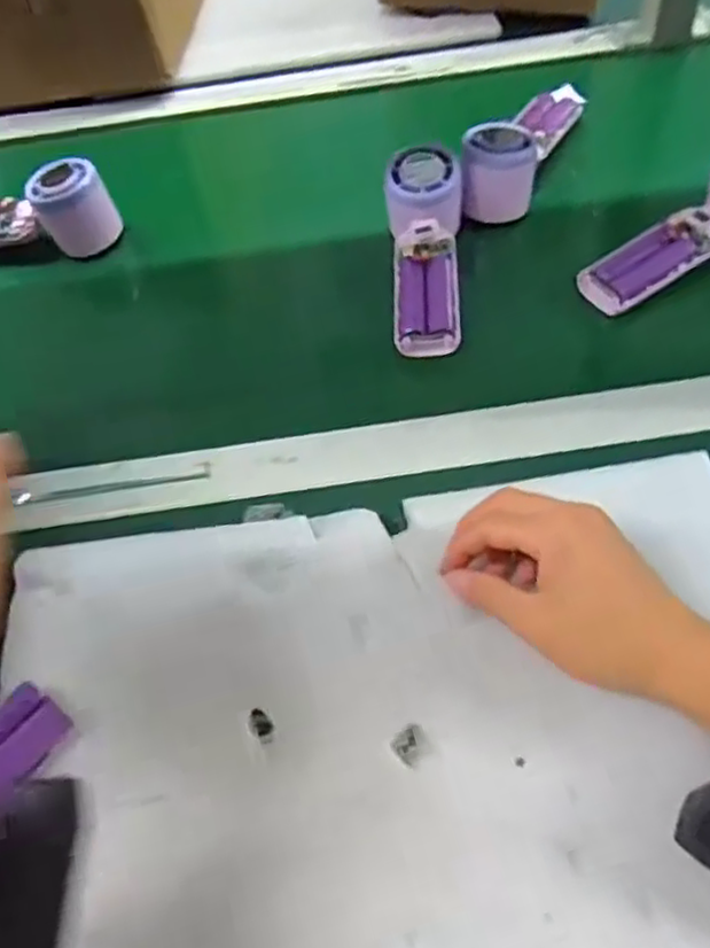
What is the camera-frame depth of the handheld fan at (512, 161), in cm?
60.6
